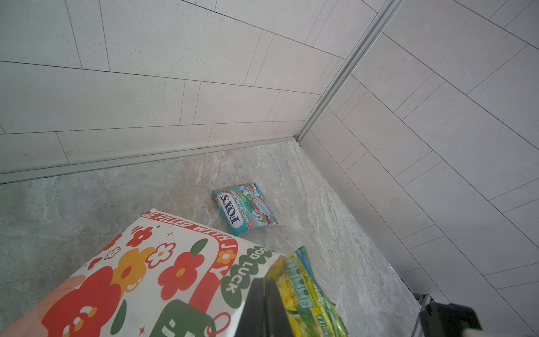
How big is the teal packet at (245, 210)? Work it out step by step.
True size ~ 12.9 cm
Opposite edges: (235, 185), (253, 228)
Size in pixels = sqrt((253 - 235)**2 + (228 - 185)**2) = 47 px
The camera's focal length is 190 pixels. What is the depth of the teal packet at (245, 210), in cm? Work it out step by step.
Distance = focal length * true size / size in pixels = 190 * 12.9 / 47 = 52.1 cm
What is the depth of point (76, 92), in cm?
33.7
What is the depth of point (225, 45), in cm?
41.7
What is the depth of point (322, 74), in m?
0.680
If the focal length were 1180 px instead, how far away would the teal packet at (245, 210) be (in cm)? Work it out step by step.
Distance = focal length * true size / size in pixels = 1180 * 12.9 / 47 = 323.9 cm
